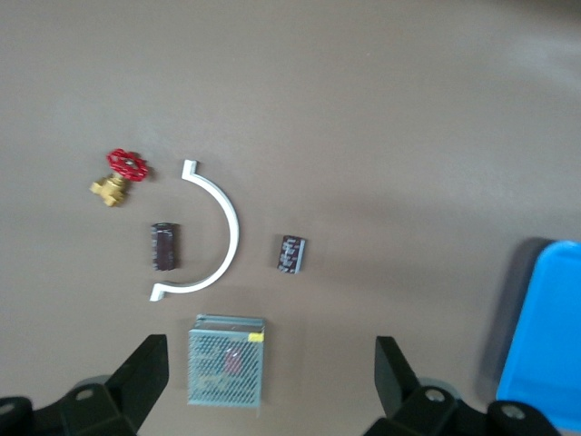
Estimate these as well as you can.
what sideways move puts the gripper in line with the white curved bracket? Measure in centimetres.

12.6 cm left

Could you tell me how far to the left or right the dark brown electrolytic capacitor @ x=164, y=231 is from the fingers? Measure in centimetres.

16.1 cm left

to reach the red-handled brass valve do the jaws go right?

Nope

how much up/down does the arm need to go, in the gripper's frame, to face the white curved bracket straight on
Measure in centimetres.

9.7 cm up

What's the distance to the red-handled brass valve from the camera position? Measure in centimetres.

43.6 cm

